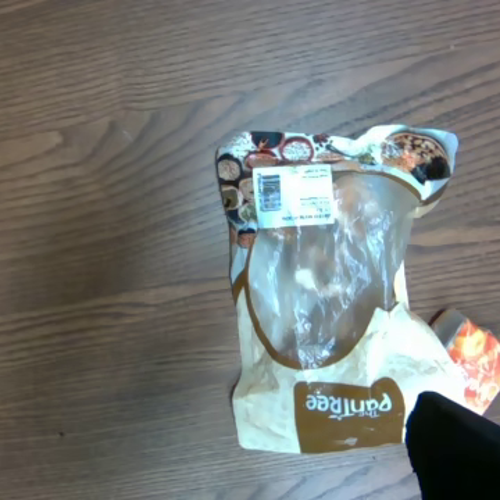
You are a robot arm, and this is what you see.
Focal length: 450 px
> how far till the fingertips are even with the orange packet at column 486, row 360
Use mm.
about 163 millimeters
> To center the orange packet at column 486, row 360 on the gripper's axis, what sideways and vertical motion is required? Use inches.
right by 7.7 inches, down by 4.8 inches
